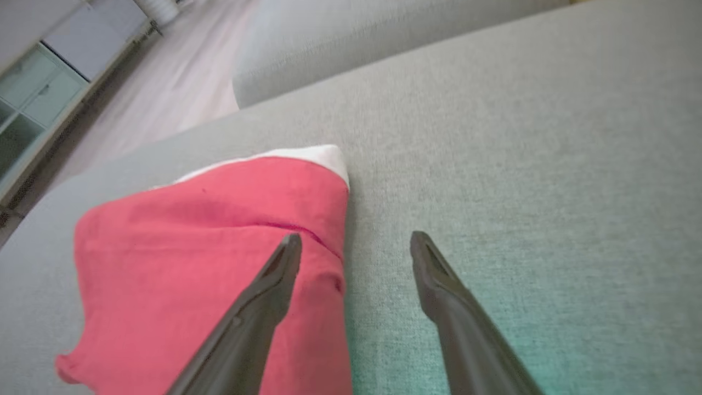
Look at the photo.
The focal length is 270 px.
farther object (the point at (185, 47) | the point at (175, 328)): the point at (185, 47)
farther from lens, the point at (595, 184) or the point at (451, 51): the point at (451, 51)
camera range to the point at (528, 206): 13.2 cm
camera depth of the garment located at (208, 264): 12.0 cm
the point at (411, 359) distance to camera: 11.7 cm
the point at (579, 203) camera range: 12.5 cm
